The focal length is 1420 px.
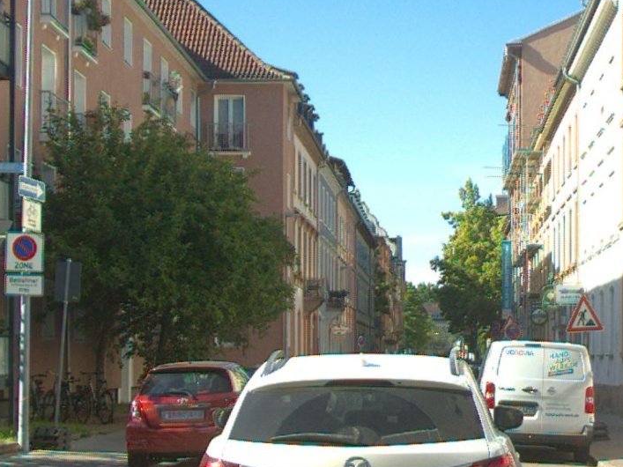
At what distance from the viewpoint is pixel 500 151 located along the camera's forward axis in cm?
7676

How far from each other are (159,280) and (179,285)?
1.47 ft

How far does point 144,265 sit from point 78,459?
10.5 metres

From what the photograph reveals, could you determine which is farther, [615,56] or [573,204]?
[573,204]

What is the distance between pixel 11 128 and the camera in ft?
113

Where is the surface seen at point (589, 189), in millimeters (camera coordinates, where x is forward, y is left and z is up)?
(47200, -9250, 1478)

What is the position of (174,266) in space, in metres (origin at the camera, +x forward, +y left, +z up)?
(33.50, 3.11, -0.74)

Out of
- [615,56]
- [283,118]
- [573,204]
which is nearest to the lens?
[615,56]

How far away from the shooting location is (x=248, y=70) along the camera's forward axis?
60614mm

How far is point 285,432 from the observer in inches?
291

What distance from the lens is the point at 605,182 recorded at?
138ft

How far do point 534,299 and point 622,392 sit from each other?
24950mm

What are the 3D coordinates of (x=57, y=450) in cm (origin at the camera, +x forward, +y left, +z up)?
(2349, 404, -335)

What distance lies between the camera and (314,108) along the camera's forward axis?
239 ft

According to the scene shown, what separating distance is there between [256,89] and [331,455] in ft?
176

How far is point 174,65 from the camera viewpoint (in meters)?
54.6

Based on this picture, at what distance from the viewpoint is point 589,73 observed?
47.2 m

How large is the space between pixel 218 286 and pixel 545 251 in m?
35.3

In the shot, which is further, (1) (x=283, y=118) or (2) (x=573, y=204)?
(1) (x=283, y=118)

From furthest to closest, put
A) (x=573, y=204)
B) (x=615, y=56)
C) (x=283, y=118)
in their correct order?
(x=283, y=118)
(x=573, y=204)
(x=615, y=56)

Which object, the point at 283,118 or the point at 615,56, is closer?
the point at 615,56

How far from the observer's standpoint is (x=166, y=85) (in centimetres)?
5369

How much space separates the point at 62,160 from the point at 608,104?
17.0m
